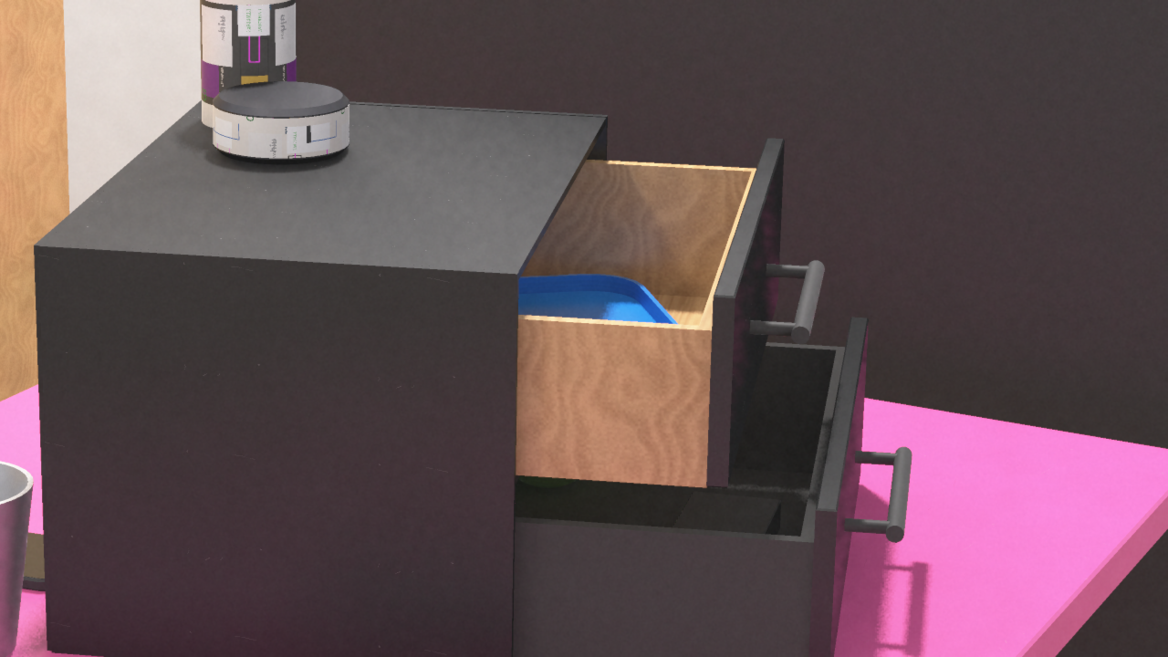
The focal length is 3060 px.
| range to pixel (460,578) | 6 ft |
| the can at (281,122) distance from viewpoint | 6 ft |
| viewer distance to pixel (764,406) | 7 ft |
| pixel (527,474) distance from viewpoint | 6 ft |
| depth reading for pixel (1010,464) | 7 ft |
